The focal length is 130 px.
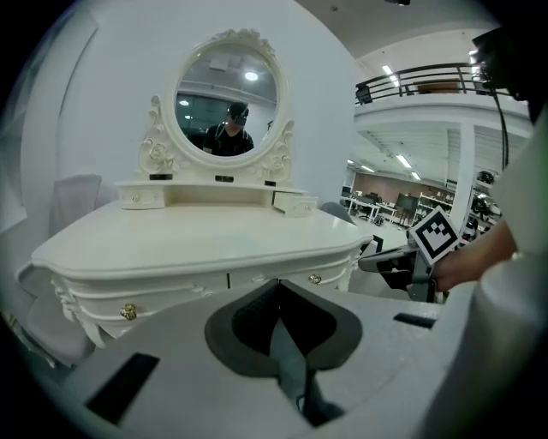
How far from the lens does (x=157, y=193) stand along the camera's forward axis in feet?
1.068

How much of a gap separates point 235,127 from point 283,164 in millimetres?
277

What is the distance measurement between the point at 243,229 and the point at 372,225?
213.94 inches

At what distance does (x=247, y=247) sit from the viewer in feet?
0.792

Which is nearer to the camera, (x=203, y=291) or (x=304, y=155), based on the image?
(x=203, y=291)

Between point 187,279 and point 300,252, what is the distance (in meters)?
0.216

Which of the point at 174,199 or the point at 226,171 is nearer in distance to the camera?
the point at 174,199

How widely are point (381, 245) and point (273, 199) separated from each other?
81.7 cm

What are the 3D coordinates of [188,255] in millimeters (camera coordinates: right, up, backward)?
(-145, -63, -187)

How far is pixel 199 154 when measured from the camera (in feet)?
1.417

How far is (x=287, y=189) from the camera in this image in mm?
512

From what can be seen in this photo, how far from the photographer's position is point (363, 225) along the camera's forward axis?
4258 mm

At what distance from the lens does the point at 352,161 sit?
4661 millimetres

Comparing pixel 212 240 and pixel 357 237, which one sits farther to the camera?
pixel 357 237

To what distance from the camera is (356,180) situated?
5.376m

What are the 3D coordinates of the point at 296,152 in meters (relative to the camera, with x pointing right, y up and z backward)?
(0.108, 0.339, -0.625)

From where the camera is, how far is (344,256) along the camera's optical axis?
34.3 cm

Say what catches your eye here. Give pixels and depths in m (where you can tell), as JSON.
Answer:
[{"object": "low riser shelf", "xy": [217, 193], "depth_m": 0.488}, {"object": "oval mirror", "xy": [227, 99]}]
